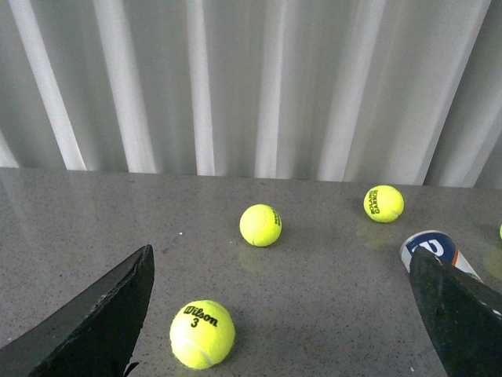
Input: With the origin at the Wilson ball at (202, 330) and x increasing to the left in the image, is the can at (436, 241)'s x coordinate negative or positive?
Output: Negative.
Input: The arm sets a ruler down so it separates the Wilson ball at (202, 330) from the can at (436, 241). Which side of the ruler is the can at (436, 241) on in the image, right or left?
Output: Right.
